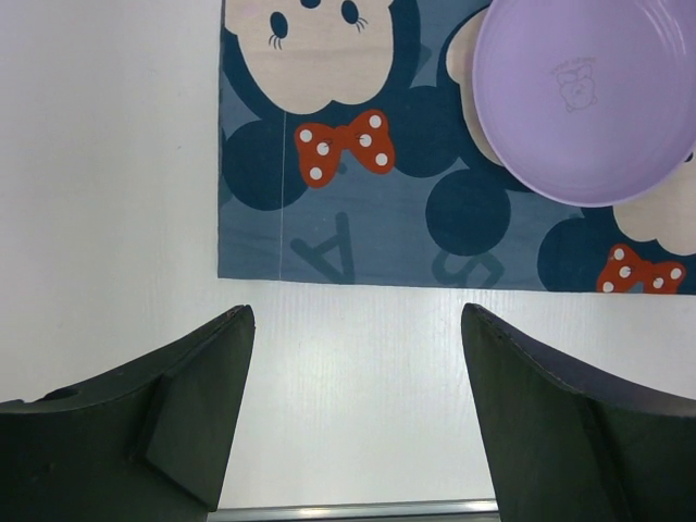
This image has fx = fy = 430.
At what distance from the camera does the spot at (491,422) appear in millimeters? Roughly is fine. 116 millimetres
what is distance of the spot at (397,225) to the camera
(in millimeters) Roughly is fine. 347 millimetres
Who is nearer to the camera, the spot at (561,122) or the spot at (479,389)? The spot at (479,389)
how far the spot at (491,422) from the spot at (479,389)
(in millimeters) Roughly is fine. 13 millimetres
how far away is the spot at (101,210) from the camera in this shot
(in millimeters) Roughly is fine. 328 millimetres
